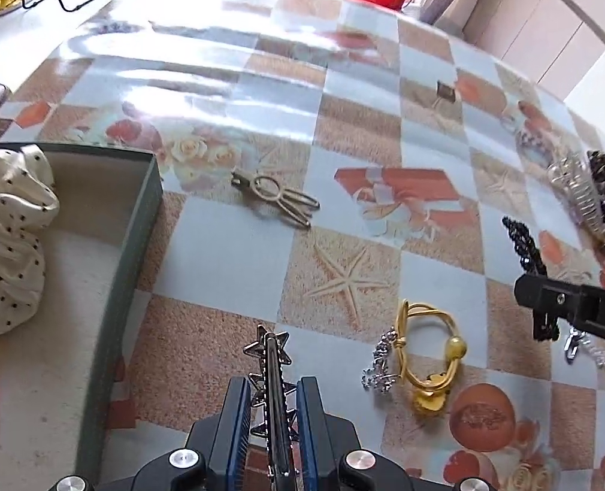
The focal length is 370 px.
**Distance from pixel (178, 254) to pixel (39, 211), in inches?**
3.1 in

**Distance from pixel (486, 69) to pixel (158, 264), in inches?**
16.3 in

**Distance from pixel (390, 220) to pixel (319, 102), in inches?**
4.4 in

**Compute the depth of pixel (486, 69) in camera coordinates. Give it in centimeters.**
36.7 cm

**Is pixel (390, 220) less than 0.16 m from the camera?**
nope

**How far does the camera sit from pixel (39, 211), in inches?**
5.5 in

